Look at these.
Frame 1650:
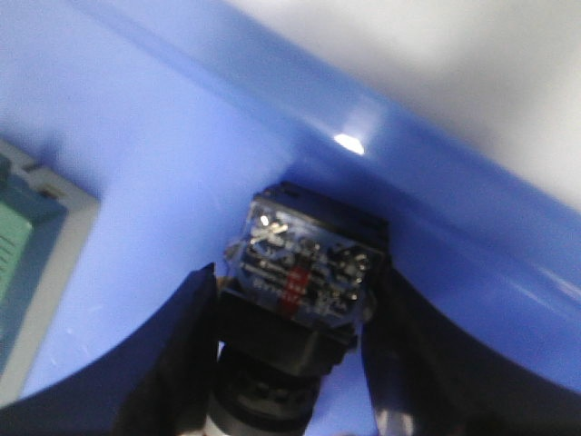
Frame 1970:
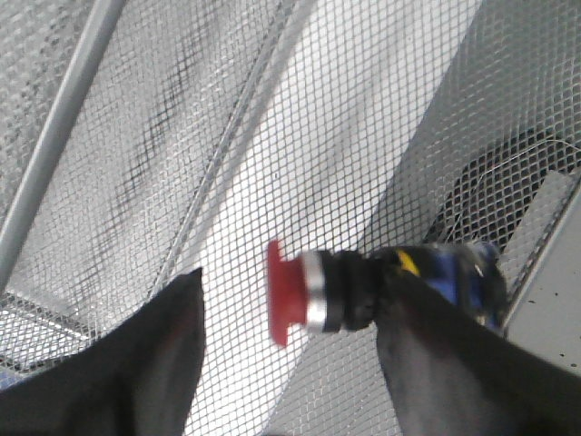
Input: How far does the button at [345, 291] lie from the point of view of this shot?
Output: Approximately 0.128 m.
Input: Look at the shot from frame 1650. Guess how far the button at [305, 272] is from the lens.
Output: Approximately 0.105 m.
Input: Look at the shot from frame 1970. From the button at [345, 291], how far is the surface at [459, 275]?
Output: Approximately 0.049 m.
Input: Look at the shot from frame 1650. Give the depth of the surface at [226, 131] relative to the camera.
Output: Approximately 0.130 m.
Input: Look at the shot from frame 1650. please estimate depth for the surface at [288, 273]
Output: Approximately 0.106 m.
